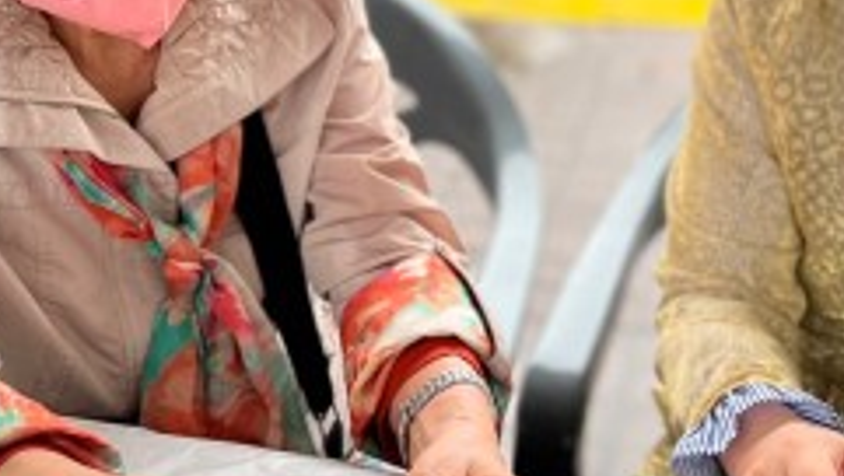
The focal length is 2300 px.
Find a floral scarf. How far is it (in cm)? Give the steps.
Pixel: (201, 306)
Edge pixels: (138, 173), (264, 446)
Span in the image = √((264 − 138)² + (446 − 173)²) = 301 px
Actual span ≈ 19.5 cm
Depth = focal length × actual span ÷ span in the image = 2300 × 19.5 ÷ 301 = 149.0 cm
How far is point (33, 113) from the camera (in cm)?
140.0
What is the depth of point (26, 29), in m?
1.421
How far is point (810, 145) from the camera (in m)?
1.564
